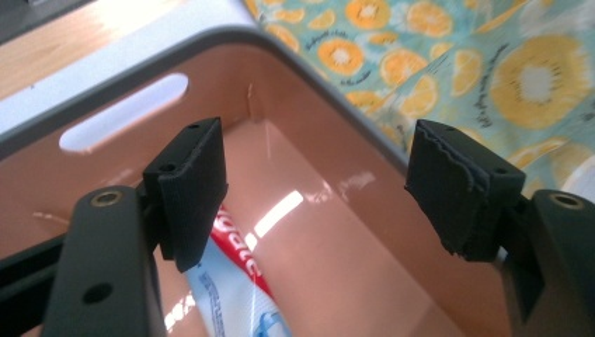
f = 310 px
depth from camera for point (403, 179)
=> About 15.6 cm.
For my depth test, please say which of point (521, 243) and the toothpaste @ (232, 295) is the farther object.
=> The toothpaste @ (232, 295).
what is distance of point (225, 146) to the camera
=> About 24.9 cm.
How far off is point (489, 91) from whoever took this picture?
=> About 26.5 cm.
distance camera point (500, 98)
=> About 26.3 cm.
